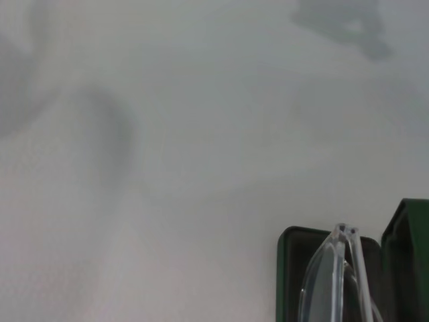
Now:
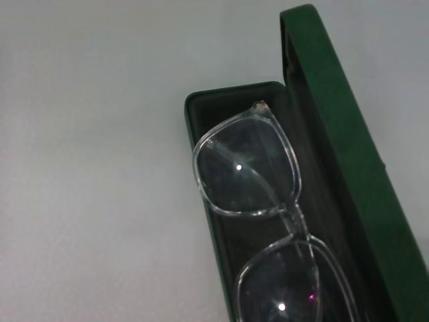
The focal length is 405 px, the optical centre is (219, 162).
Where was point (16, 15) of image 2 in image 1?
[161, 99]
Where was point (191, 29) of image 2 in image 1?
[305, 153]
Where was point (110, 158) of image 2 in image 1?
[205, 256]
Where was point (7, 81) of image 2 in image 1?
[138, 156]
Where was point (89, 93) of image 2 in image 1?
[202, 188]
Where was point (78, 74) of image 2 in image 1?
[197, 168]
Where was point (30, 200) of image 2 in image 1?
[127, 274]
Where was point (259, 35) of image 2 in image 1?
[365, 177]
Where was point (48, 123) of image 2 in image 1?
[162, 205]
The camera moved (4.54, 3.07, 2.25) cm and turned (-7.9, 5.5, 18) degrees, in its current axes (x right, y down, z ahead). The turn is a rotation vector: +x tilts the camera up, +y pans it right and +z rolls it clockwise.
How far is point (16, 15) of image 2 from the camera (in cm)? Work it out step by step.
In image 1: (161, 99)
Lens distortion: small
Without the rotation = (161, 99) rotated by (7.9, -5.5, -18) degrees = (92, 68)
Disparity in x = 92 - 16 = 76 px
Pixels from centre = 92 - 219 = -127 px
Depth = (focal length * move right - pixels from centre * move ahead) / disparity = (405 * 4.54 - (-127) * 2.25) / 76 = (1838.7 - (-285.75)) / 76 = 2124.45 / 76 = 28.0 cm
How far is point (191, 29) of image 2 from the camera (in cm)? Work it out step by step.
In image 1: (305, 153)
Lens distortion: small
Without the rotation = (305, 153) rotated by (7.9, -5.5, -18) degrees = (251, 78)
Disparity in x = 251 - 191 = 60 px
Pixels from centre = 251 - 219 = 32 px
Depth = (focal length * move right - pixels from centre * move ahead) / disparity = (405 * 4.54 - 32 * 2.25) / 60 = (1838.7 - 72) / 60 = 1766.7 / 60 = 29.4 cm
